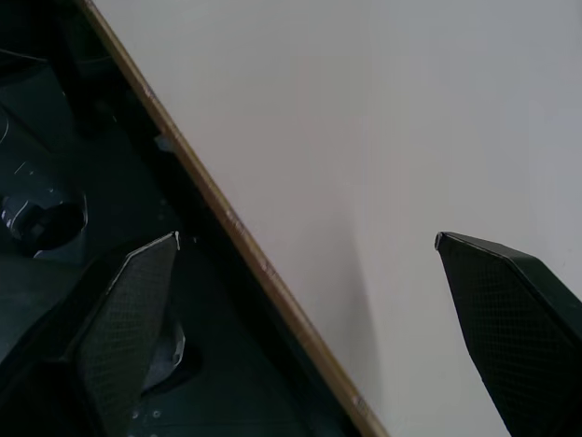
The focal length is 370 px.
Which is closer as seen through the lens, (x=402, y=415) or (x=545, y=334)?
(x=545, y=334)

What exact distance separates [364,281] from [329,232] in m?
0.022

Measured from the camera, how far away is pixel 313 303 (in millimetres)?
126

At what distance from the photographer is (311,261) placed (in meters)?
0.133

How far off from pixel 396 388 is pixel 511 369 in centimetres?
5.3

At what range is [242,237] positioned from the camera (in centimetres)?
13.5

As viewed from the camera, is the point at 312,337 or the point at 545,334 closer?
the point at 545,334

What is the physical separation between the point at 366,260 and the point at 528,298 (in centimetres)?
7.3

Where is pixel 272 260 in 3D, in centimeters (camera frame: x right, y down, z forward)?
(-0.6, 1.5, 13.0)

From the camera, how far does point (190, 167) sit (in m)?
0.148

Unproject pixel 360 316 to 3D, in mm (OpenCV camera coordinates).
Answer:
(24, 33, 126)

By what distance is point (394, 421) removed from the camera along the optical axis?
11.0cm

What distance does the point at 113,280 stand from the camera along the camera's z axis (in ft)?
0.216

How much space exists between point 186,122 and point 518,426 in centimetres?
14.5

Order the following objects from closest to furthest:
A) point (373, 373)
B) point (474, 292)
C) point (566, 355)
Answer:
1. point (566, 355)
2. point (474, 292)
3. point (373, 373)

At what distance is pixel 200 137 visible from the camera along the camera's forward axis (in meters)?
0.152

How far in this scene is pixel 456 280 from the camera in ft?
0.304

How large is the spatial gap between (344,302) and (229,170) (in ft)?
0.219

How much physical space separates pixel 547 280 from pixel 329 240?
79 millimetres

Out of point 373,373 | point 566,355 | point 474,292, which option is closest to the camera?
point 566,355

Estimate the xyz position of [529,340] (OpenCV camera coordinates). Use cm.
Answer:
(4.2, 2.1, 6.4)

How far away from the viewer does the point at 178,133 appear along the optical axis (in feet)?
0.492

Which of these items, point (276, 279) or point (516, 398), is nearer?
point (516, 398)
